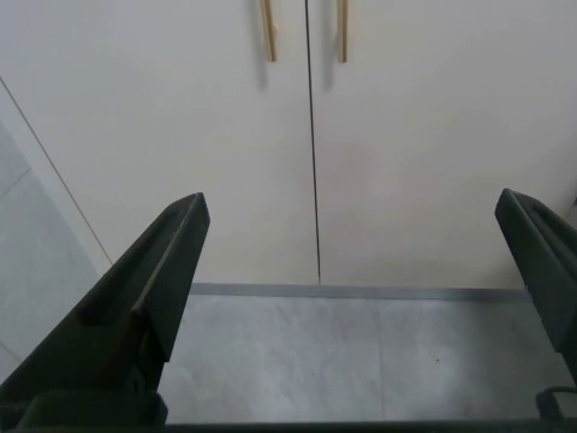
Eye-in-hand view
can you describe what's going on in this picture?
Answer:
the camera is facing a pair of closed, pale cupboard doors with gold-coloured handles near the top. below them is a grey tiled floor with a few small dark specks. dark gripper fingers stick into view on the left and right, and they don't seem to be holding anything.
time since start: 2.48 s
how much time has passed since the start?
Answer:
2.48 seconds
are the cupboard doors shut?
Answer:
yes, both doors look closed.
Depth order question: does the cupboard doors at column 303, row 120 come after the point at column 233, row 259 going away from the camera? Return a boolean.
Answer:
false
